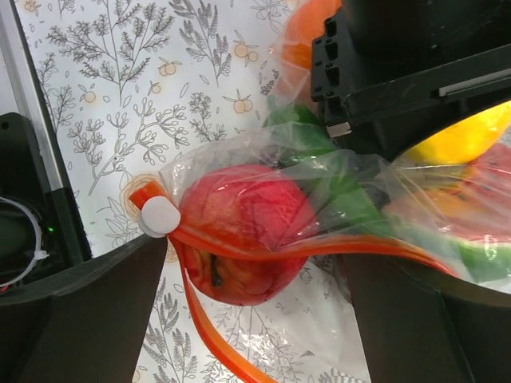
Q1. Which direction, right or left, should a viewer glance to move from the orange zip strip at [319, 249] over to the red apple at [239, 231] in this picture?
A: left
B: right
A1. A

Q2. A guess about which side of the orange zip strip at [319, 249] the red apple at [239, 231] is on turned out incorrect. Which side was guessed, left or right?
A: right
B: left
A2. A

